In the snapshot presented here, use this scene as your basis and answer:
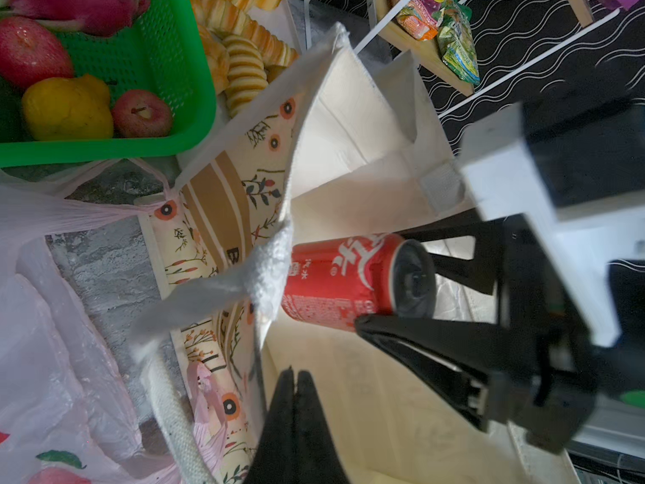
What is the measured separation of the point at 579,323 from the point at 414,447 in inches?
8.09

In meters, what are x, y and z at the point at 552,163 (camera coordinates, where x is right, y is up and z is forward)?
(0.073, 0.024, 0.096)

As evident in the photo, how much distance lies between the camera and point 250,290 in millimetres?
110

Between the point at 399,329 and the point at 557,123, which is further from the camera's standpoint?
the point at 399,329

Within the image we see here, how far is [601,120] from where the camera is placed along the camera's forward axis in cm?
8.8

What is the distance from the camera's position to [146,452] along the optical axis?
281 mm

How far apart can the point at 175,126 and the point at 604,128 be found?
1.106 ft

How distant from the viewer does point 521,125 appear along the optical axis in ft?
0.32

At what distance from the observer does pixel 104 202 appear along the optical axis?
287 millimetres

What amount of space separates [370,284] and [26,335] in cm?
30.2

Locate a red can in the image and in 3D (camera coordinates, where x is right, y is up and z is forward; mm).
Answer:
(339, 282), at (10, -24, 193)

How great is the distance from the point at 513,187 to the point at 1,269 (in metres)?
0.37

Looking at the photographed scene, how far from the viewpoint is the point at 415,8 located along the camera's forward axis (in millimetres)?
405

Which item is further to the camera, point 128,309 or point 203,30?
point 203,30

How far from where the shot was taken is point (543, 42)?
57.0cm

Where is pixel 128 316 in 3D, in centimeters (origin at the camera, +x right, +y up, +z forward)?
(-20.5, -7.3, 28.7)

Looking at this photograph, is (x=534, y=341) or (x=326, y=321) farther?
(x=326, y=321)

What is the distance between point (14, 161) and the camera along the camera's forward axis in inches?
7.21
